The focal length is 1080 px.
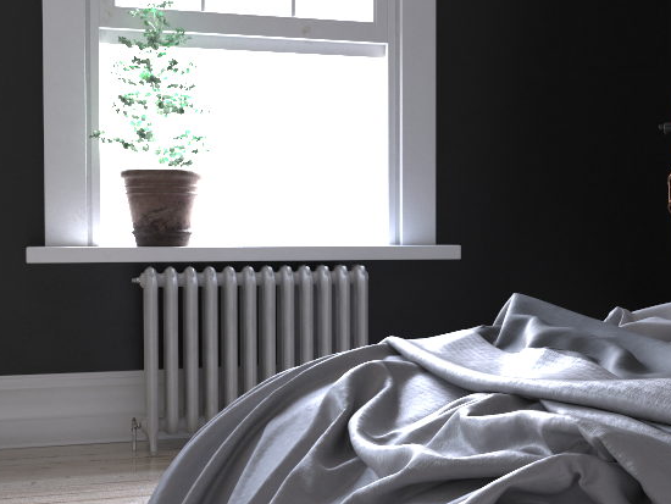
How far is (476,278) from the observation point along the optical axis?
5.56 m

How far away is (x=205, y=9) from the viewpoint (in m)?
5.12

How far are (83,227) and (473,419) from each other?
356 cm

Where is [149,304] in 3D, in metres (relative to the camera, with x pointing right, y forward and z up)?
(-0.81, 4.79, -0.23)

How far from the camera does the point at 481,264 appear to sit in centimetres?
557

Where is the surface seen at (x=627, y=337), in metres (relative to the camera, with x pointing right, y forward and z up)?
(0.66, 2.41, -0.19)

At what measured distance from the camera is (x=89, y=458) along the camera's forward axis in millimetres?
4752

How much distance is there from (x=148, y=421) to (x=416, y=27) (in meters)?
2.27

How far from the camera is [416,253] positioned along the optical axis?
5.17 meters

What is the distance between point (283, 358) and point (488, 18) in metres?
2.05

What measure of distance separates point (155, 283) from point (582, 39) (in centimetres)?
261

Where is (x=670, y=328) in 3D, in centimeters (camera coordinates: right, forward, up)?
(84, 267, -19)

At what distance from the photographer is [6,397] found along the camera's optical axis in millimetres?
4998

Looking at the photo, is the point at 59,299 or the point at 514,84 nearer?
the point at 59,299

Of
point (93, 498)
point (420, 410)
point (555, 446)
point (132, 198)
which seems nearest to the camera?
point (555, 446)

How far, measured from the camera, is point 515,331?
8.43ft

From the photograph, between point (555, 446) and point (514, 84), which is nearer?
point (555, 446)

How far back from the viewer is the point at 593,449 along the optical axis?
144 cm

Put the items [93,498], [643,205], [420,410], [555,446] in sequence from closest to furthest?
[555,446] < [420,410] < [93,498] < [643,205]

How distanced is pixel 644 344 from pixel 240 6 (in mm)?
3327

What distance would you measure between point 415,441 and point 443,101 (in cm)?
381

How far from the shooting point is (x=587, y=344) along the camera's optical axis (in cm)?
229

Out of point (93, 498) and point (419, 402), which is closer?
point (419, 402)
